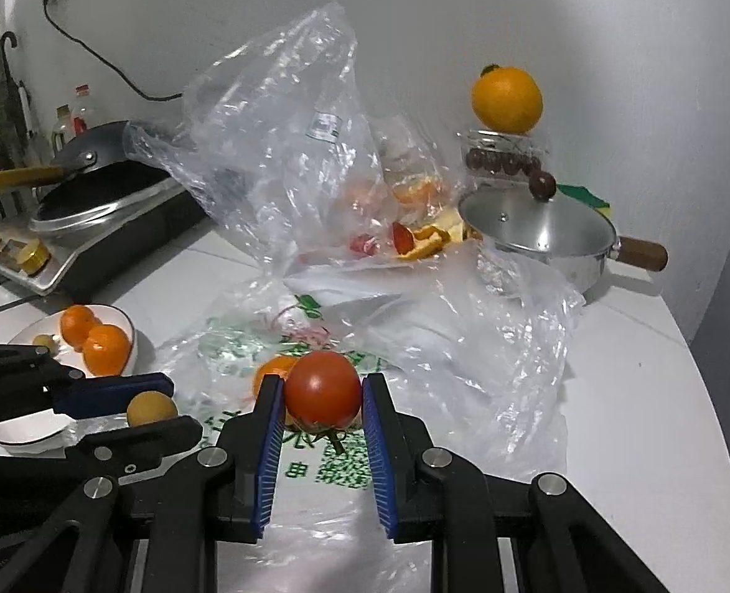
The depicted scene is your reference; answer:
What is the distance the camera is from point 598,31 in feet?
1.317

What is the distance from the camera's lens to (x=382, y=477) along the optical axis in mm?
80

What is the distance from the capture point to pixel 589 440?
0.215 m

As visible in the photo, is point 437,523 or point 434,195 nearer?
point 437,523

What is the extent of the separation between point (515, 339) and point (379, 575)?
0.481 ft

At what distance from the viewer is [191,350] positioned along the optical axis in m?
0.282

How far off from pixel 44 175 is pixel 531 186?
58.2 centimetres

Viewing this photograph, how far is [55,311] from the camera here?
0.354m

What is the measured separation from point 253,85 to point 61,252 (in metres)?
0.270

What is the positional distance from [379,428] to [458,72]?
58.1cm

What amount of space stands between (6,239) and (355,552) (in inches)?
23.65

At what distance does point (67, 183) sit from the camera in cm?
43.1

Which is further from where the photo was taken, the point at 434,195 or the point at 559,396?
the point at 434,195

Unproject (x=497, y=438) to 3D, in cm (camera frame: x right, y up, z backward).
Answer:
(6.8, -7.1, -17.6)

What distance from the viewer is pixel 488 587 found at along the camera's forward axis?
0.046 m

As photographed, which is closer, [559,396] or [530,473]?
[530,473]

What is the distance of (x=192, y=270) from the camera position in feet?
1.374

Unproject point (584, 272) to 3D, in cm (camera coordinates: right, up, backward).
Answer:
(19.4, 1.9, -29.8)

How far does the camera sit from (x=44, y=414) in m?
0.222

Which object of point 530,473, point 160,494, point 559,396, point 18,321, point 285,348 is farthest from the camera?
point 18,321

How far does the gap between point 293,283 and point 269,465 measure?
8.44 inches

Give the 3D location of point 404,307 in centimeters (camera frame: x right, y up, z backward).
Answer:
(2.7, -0.7, -25.7)

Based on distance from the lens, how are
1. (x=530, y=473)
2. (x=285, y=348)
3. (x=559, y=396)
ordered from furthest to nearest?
(x=285, y=348), (x=559, y=396), (x=530, y=473)
